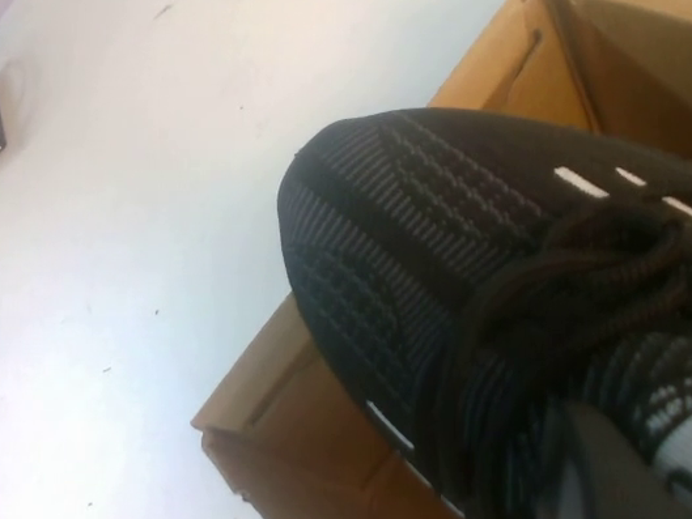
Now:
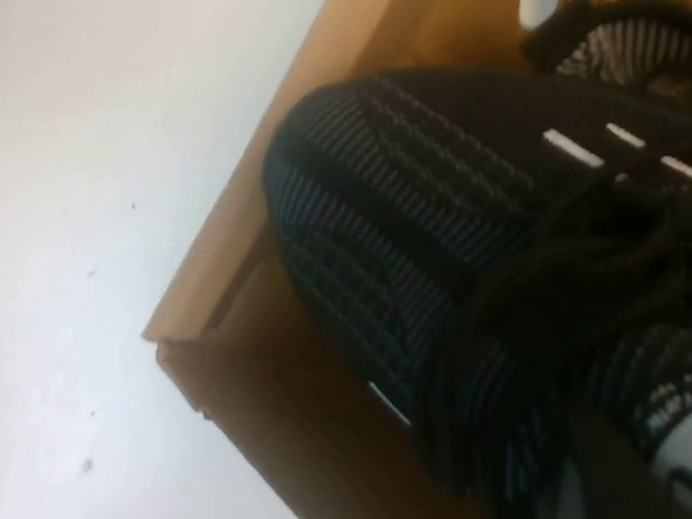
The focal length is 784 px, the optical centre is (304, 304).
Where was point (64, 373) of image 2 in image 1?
[66, 463]
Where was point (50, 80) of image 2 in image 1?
[90, 192]
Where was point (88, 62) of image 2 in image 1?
[129, 181]
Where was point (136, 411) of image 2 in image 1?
[136, 506]
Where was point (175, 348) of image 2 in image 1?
[219, 437]
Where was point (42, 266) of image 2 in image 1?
[58, 359]
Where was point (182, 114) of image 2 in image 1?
[214, 237]
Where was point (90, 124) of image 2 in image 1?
[124, 236]
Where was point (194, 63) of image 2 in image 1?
[230, 195]
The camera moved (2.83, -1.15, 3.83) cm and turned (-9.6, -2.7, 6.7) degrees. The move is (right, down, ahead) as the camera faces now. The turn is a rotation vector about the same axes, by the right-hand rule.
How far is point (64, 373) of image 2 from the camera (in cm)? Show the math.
Same point in image 1: (66, 463)
Lens distortion: small
With the camera's turn undone = (66, 463) rotated by (9.6, 2.7, -6.7) degrees = (122, 352)
Shift in x = 122 - 64 = 58 px
Pixels from centre = 122 - 304 = -182 px
Depth = (focal length · move right - pixels from centre · move ahead) / shift = (784 · 2.83 - (-182) · 3.83) / 58 = (2218.72 - (-697.06)) / 58 = 2915.78 / 58 = 50.3 cm
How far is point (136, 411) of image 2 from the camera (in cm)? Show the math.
Same point in image 1: (136, 506)
Lens distortion: small
With the camera's turn undone = (136, 506) rotated by (9.6, 2.7, -6.7) degrees = (195, 385)
Shift in x = 195 - 136 = 59 px
Pixels from centre = 195 - 304 = -109 px
Depth = (focal length · move right - pixels from centre · move ahead) / shift = (784 · 2.83 - (-109) · 3.83) / 59 = (2218.72 - (-417.47)) / 59 = 2636.19 / 59 = 44.7 cm
